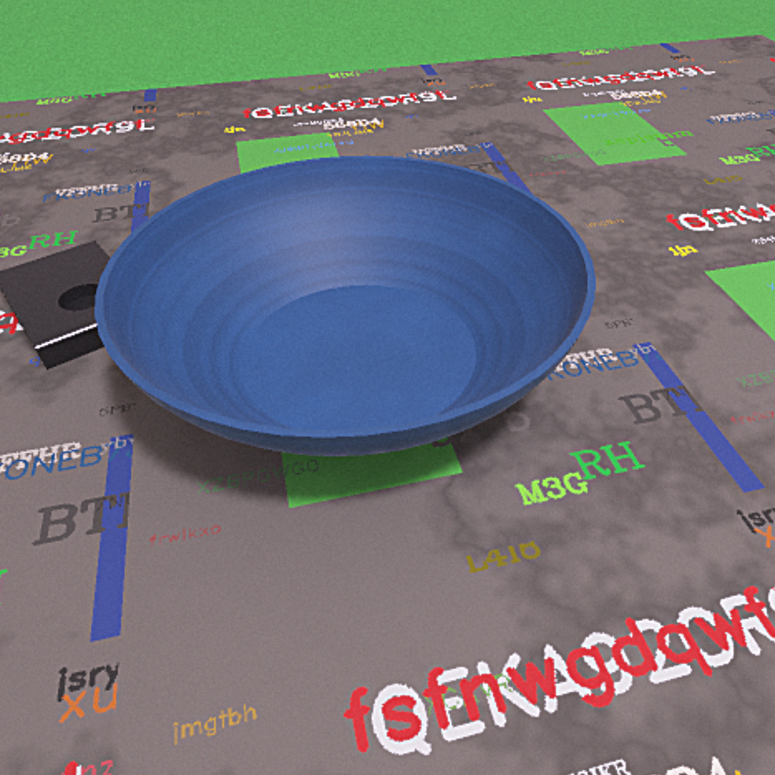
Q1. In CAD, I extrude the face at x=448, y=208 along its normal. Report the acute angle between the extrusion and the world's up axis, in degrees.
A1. 53

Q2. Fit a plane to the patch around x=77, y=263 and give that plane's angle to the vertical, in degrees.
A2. 90

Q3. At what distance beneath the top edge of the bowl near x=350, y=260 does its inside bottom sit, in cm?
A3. 4.4

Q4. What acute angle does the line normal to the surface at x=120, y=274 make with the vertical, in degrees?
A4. 72

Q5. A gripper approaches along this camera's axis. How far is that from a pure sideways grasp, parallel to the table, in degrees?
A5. 43

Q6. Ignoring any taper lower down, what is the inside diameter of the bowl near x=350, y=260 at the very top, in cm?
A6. 17.4

